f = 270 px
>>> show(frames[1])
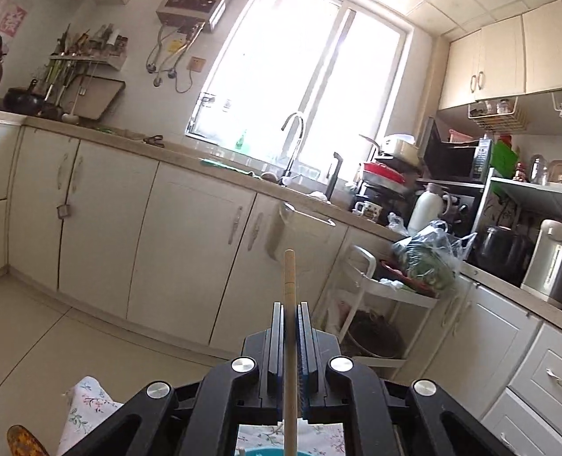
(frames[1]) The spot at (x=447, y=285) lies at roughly 81 centimeters from the camera.
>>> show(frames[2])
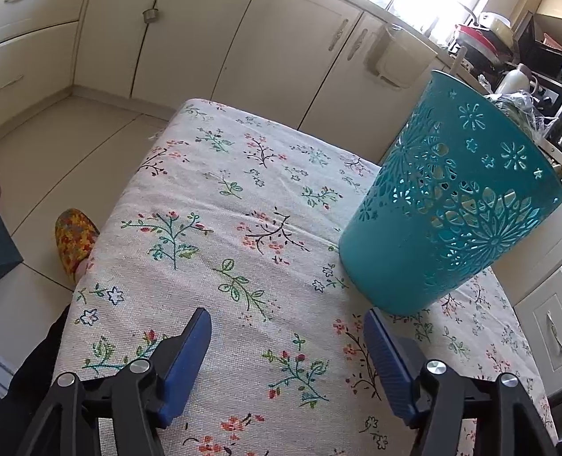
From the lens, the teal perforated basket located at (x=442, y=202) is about 14 centimeters away.
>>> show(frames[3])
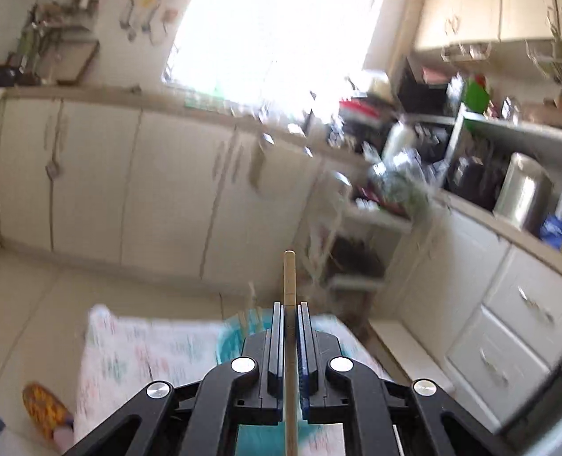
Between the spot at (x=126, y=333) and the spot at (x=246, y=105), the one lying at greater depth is the spot at (x=246, y=105).
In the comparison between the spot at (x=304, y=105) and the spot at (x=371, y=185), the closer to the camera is the spot at (x=371, y=185).
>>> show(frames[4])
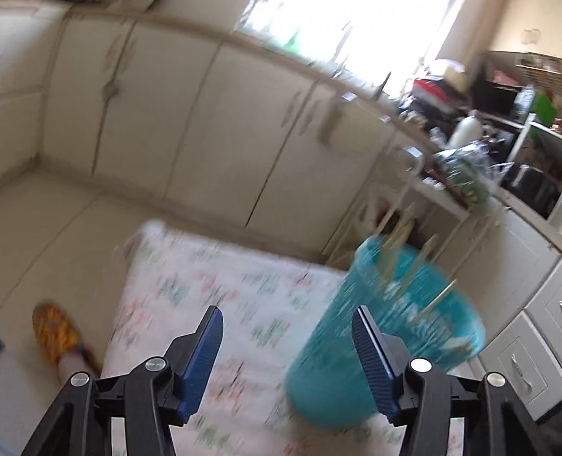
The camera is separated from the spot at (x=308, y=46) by 128 centimeters.
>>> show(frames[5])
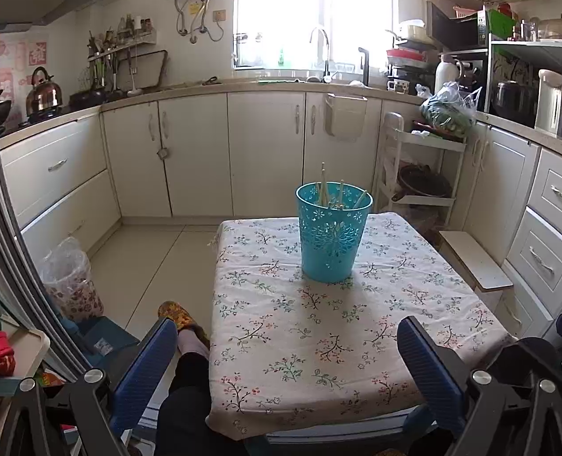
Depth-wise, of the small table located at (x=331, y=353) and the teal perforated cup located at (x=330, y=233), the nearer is the small table.
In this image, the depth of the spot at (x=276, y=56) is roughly 156 centimeters.
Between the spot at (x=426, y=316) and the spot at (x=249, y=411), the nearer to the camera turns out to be the spot at (x=249, y=411).
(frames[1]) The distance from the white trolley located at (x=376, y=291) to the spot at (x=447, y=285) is 29 centimeters.
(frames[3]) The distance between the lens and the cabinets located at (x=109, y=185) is 91 centimeters.
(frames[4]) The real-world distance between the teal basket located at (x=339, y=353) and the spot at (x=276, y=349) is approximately 11 centimeters.
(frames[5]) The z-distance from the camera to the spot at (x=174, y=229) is 151 centimeters.
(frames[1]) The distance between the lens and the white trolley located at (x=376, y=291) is 80 centimeters.
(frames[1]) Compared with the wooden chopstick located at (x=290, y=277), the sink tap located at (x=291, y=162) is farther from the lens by 123 centimeters.
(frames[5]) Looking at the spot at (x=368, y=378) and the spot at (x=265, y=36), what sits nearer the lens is the spot at (x=368, y=378).
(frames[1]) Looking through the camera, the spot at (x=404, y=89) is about 150 centimeters away.
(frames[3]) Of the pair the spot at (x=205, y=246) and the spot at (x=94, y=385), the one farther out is the spot at (x=205, y=246).
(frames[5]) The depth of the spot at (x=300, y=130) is 126 centimeters.
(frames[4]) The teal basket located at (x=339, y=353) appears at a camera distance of 18 centimeters.
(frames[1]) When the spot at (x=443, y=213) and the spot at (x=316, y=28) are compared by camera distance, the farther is the spot at (x=316, y=28).
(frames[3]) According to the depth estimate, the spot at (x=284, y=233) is 118 centimeters from the camera.
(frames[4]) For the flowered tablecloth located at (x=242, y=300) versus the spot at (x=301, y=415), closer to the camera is the spot at (x=301, y=415).
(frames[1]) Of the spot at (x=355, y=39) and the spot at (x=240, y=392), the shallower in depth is the spot at (x=240, y=392).
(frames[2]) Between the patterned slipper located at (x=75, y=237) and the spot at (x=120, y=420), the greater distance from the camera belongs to the patterned slipper located at (x=75, y=237).
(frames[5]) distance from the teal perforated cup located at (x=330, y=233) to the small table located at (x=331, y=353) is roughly 19 centimeters
